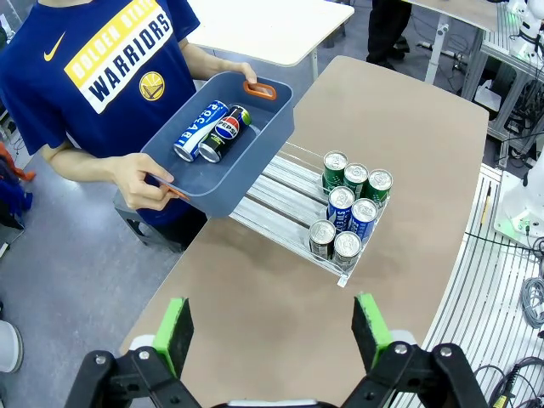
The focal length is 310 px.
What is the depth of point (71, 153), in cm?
55.6
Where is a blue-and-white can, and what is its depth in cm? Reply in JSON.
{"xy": [363, 208], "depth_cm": 57.7}
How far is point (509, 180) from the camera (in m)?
0.823
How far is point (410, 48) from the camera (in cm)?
235.5
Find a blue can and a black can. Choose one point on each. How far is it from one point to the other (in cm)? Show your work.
Blue can: at (185, 146), depth ≈ 56.5 cm
Black can: at (235, 122), depth ≈ 57.2 cm
Gap in the image plane ≈ 10.5 cm
Depth gap = 57.2 − 56.5 = 0.7 cm
Straight-line distance = √(gap in the image plane² + depth gap²) = √(10.5² + 0.7²) = 10.5 cm
